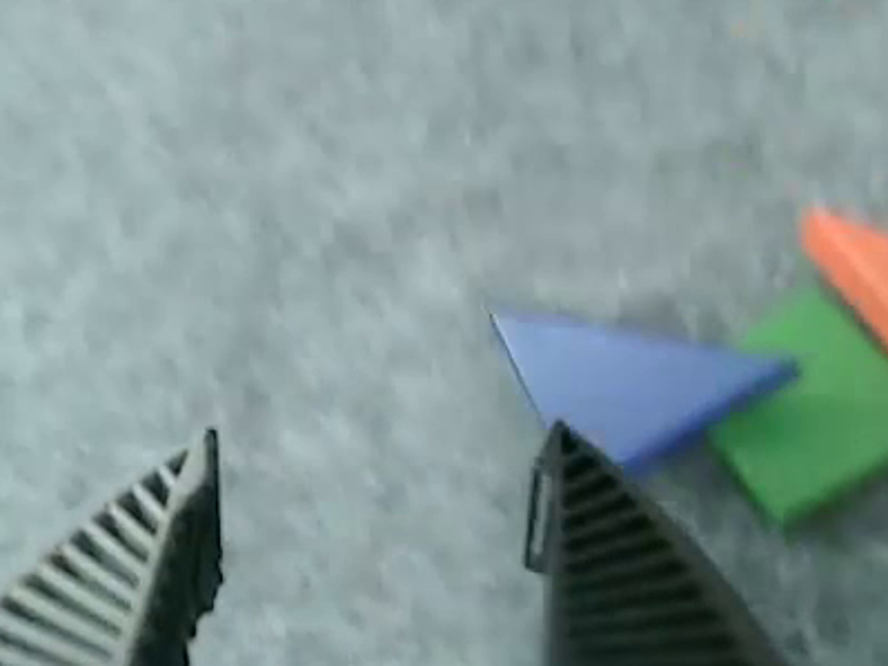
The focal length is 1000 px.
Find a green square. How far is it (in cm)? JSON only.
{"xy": [851, 415], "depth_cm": 19.4}
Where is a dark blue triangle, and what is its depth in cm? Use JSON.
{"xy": [639, 393], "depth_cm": 20.5}
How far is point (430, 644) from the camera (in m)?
0.212
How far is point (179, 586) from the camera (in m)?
0.104
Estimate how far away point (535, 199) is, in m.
0.258
